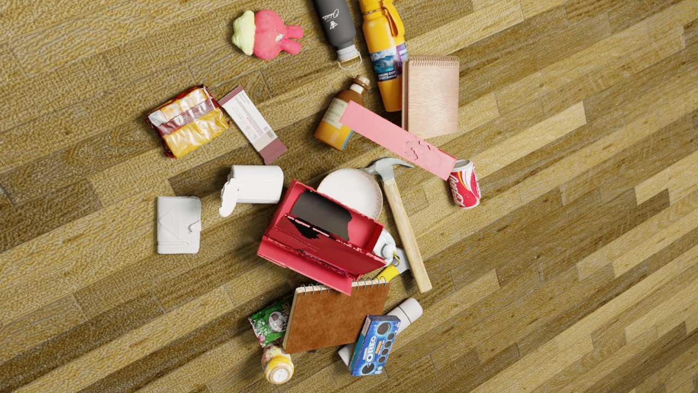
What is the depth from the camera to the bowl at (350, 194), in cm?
106.8
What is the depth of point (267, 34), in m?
0.924
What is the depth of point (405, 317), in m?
1.166
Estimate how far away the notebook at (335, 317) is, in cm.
107.8
